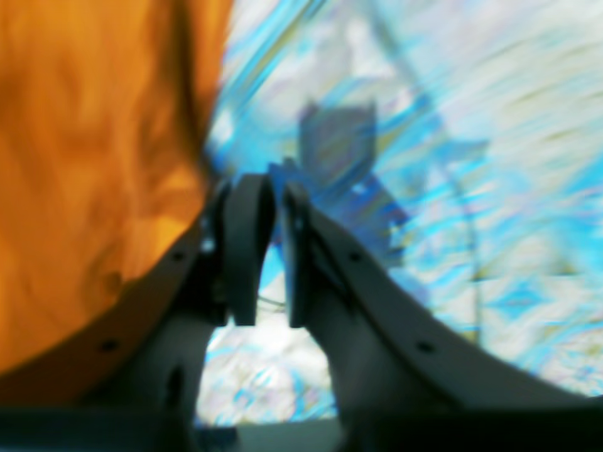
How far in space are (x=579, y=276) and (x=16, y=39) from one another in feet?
1.17

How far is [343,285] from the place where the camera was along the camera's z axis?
0.08 metres

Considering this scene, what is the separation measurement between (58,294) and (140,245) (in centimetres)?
6.6

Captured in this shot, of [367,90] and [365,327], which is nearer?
[365,327]

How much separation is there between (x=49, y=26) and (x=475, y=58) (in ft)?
0.70

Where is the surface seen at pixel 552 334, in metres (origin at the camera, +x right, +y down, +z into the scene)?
(0.173, 0.076, 0.260)

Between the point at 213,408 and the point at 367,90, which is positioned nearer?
the point at 367,90

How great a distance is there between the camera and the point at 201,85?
0.17 meters

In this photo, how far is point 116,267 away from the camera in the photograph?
7.94 inches

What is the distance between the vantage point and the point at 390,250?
22.1 cm

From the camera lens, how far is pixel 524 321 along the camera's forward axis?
253 millimetres

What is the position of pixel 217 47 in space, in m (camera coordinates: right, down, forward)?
(-0.042, -0.089, 0.168)

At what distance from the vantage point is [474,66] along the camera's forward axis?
0.618 ft

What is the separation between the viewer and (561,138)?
209 mm

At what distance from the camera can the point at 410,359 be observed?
2.31 inches

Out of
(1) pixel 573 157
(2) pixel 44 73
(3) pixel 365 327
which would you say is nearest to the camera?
(3) pixel 365 327

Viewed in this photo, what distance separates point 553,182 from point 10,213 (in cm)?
31.8

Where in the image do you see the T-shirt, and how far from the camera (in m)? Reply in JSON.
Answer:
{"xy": [19, 187], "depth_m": 0.178}
